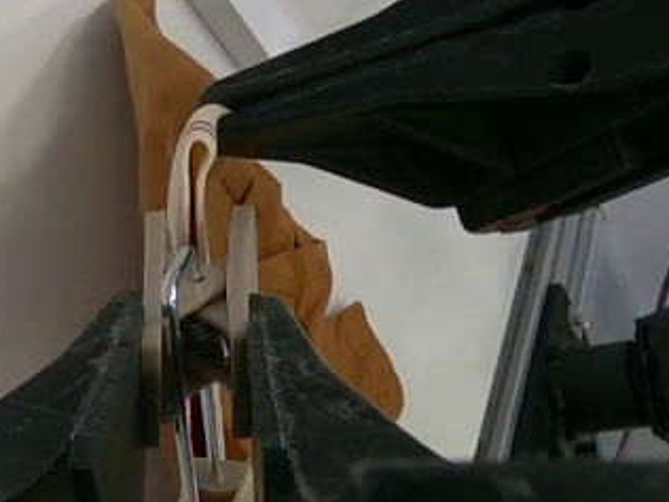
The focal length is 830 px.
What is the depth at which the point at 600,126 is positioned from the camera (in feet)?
0.649

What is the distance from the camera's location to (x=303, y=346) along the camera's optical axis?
0.112 m

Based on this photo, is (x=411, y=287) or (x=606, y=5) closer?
(x=606, y=5)

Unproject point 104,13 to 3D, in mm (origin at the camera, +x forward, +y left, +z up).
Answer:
(322, 93, 96)

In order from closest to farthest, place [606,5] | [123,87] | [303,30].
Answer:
[606,5], [123,87], [303,30]

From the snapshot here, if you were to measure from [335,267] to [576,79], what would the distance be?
258 mm

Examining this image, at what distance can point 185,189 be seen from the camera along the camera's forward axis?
164mm

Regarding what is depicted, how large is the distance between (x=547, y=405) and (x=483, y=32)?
1.553 ft

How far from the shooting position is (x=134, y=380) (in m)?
0.098

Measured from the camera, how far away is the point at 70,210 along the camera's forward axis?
0.936 ft

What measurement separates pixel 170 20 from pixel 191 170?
21.1 cm

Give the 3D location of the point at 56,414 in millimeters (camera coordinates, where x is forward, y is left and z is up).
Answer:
(87, 30, -18)

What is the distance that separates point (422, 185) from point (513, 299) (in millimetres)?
440

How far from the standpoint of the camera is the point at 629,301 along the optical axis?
0.917m

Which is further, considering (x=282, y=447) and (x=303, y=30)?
(x=303, y=30)

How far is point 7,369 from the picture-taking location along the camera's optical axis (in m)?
0.250

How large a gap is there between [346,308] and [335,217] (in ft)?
0.166

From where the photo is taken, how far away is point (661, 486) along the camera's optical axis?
1.39 inches

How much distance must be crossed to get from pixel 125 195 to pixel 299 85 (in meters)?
0.145

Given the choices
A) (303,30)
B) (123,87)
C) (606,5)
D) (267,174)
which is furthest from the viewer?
(303,30)

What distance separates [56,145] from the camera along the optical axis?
28.6cm

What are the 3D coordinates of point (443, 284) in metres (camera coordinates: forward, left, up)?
(0.539, -0.067, -0.021)

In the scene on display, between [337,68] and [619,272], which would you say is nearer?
[337,68]
